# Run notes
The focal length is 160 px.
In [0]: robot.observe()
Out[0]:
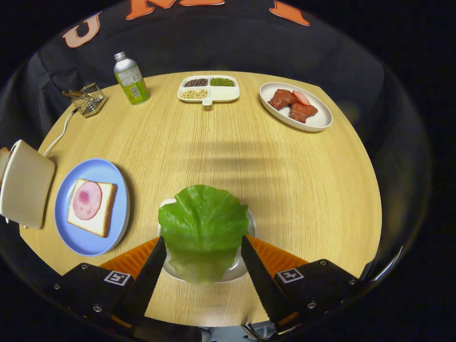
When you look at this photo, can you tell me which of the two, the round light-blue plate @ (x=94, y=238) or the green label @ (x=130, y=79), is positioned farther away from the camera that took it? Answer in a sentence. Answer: My answer is the green label.
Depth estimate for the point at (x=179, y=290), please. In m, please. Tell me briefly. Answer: Close to 0.160 m.
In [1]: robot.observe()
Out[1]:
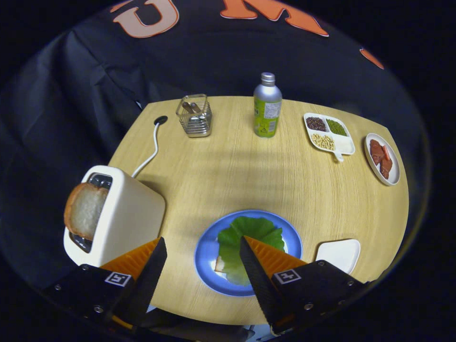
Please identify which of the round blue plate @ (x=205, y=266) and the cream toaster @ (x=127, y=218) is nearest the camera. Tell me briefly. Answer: The cream toaster.
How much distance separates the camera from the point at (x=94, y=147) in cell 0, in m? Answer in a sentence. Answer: It's 0.273 m away.
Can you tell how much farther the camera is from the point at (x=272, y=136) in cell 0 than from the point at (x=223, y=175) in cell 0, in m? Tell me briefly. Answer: About 0.046 m.
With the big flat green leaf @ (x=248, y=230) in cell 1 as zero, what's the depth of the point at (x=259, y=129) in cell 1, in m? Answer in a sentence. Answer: That's about 0.118 m.
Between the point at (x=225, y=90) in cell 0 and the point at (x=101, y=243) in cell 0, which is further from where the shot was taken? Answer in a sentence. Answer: The point at (x=225, y=90) in cell 0 is deeper.
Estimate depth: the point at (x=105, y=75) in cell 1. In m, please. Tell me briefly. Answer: 0.469 m.
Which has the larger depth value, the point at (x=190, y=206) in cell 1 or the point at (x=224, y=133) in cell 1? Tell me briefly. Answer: Farther: the point at (x=224, y=133) in cell 1
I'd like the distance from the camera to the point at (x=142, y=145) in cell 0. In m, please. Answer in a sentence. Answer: I'd estimate 0.280 m.
